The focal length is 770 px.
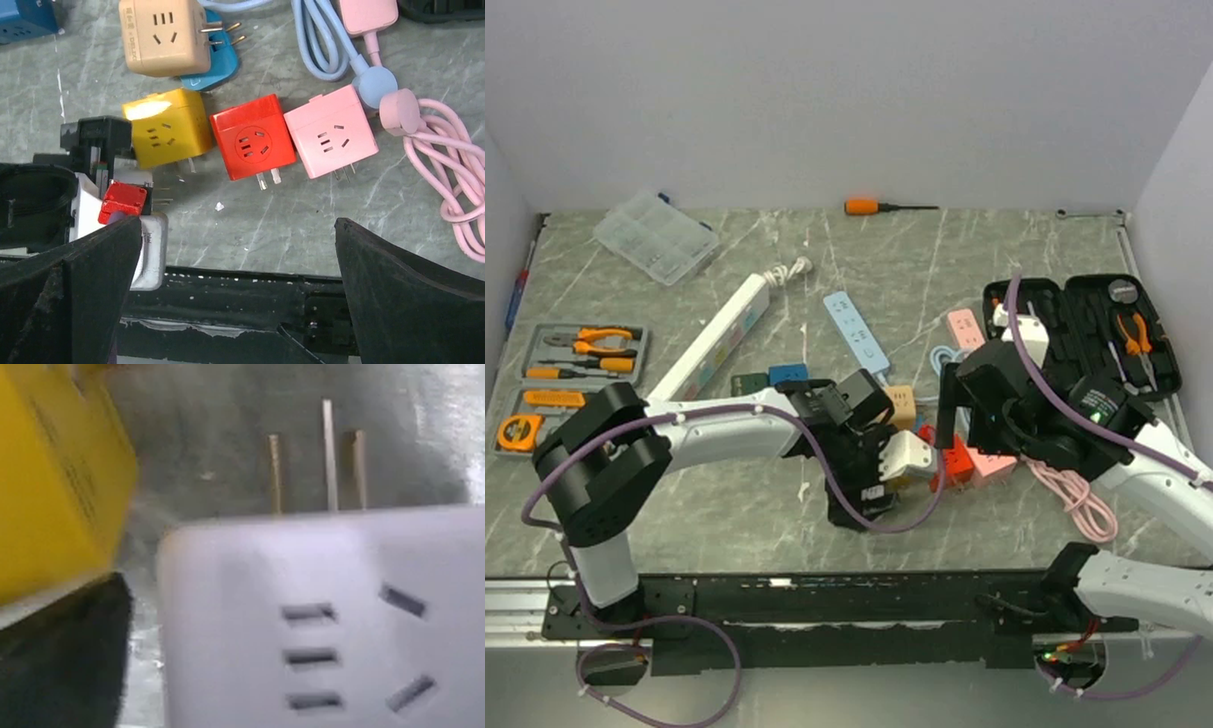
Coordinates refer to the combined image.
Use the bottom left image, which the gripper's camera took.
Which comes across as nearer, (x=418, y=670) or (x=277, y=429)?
(x=418, y=670)

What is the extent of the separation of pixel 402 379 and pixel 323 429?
0.064 ft

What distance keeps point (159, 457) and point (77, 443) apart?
1.81 inches

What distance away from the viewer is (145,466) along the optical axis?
16.1cm

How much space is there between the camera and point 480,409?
0.525 feet

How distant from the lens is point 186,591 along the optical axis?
0.117 metres

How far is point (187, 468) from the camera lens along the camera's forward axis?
162 mm

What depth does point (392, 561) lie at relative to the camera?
11.3 cm

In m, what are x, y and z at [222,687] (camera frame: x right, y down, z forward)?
(-0.002, 0.021, 0.117)

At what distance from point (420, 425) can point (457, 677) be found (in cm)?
6.4

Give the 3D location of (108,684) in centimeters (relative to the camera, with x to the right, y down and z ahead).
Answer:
(-2.0, 2.1, 12.3)

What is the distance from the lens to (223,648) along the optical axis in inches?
4.58

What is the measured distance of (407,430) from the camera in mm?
161

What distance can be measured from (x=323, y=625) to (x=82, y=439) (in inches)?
1.78

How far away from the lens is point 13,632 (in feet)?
0.366

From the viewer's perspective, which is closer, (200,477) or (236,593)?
(236,593)
